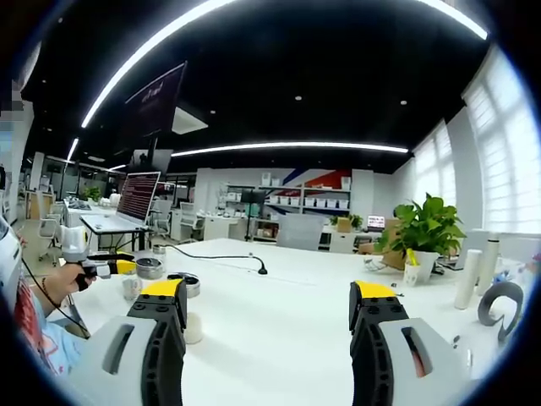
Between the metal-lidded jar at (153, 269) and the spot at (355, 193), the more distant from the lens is the spot at (355, 193).
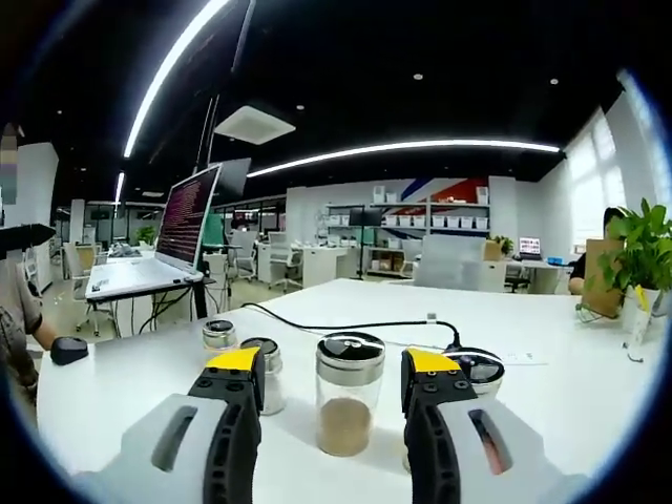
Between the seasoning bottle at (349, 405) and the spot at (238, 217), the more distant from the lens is the spot at (238, 217).
